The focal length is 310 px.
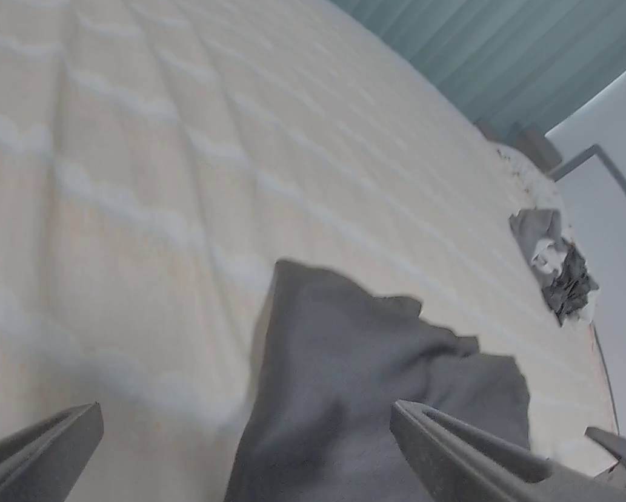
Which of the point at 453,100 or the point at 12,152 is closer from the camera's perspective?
the point at 12,152

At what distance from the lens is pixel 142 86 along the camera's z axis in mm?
178

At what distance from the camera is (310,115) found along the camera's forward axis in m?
0.31

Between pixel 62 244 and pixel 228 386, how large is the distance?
0.10 m

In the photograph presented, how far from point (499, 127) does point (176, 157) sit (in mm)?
2100

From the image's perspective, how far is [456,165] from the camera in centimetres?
63.0

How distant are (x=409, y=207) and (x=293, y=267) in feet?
0.72

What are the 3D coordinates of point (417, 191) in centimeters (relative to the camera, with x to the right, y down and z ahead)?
(13.1, -7.3, 39.2)

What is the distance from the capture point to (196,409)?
115 mm

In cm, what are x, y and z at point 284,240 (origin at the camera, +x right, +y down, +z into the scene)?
(-1.8, -0.6, 19.7)

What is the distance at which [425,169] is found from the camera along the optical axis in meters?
0.47

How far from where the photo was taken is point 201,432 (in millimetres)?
112

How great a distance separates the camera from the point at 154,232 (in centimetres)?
13.9

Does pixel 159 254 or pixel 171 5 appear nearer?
pixel 159 254

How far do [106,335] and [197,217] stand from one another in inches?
3.13

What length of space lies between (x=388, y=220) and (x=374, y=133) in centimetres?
15.9

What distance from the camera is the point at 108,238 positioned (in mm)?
122

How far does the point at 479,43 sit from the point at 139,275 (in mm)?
1828

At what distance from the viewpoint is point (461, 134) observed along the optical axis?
924mm

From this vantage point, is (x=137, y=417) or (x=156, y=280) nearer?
(x=137, y=417)

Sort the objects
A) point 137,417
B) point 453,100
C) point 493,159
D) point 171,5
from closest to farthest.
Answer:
1. point 137,417
2. point 171,5
3. point 493,159
4. point 453,100

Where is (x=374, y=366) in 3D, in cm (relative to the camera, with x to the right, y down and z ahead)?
(3.5, 6.2, 16.7)

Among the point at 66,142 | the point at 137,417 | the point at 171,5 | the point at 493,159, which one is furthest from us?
the point at 493,159
